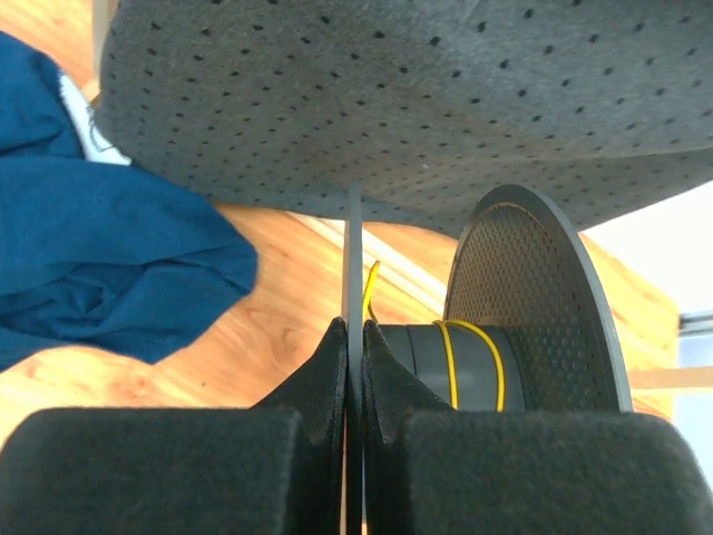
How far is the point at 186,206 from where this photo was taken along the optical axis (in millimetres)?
392

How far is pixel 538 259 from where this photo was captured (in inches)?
6.29

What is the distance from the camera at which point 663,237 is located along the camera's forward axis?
661 mm

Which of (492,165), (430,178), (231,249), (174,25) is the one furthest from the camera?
(231,249)

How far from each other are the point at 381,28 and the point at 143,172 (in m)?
0.267

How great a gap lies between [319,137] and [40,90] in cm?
23.2

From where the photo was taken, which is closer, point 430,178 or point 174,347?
point 430,178

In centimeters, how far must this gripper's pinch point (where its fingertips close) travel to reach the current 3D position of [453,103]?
13.5

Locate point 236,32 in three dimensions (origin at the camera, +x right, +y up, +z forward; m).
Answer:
(-0.052, 0.102, 0.210)

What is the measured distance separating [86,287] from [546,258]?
0.337 meters

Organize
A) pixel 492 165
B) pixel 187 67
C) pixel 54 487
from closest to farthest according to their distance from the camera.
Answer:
pixel 54 487, pixel 187 67, pixel 492 165

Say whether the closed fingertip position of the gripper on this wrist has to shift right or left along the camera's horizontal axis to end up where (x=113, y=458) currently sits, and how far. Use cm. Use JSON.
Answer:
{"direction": "left", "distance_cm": 1.6}

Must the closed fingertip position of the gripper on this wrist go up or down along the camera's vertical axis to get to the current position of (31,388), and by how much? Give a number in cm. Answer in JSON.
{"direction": "down", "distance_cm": 7.1}

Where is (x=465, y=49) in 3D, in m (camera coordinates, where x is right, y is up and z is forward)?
(0.045, 0.090, 0.199)

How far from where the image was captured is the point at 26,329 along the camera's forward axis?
0.349 meters

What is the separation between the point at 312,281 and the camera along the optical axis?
48.7 cm

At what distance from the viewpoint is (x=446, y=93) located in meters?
0.221

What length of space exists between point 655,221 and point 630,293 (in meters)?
0.132

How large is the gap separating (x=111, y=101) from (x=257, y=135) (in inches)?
3.61

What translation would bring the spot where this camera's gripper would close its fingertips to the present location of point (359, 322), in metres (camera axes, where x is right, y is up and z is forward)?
(0.001, 0.006, -0.028)

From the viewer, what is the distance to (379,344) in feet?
0.401

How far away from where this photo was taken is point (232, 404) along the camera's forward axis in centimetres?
42.3

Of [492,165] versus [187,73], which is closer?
[187,73]

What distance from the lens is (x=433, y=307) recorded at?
1.766ft

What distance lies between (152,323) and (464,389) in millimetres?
298

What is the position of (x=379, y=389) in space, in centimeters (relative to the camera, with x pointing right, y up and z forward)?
(0.4, -2.3, 9.2)

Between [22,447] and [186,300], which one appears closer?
[22,447]
